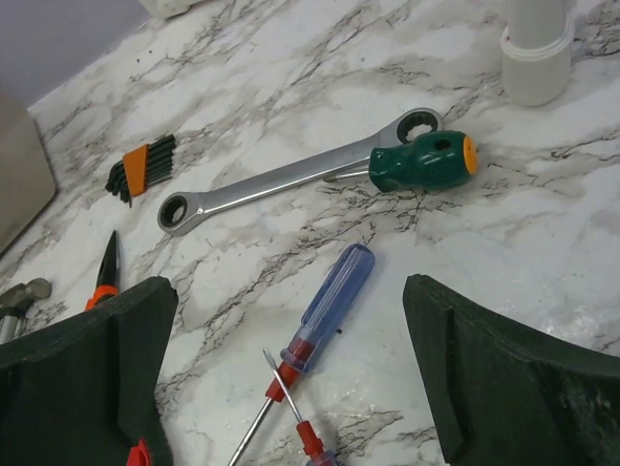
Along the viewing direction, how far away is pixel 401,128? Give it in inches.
10.7 in

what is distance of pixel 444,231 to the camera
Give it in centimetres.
24.4 cm

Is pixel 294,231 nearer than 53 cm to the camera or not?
Yes

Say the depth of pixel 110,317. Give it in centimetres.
10.1 cm

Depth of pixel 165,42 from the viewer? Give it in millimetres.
460 mm

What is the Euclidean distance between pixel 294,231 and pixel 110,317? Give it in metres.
0.194 m

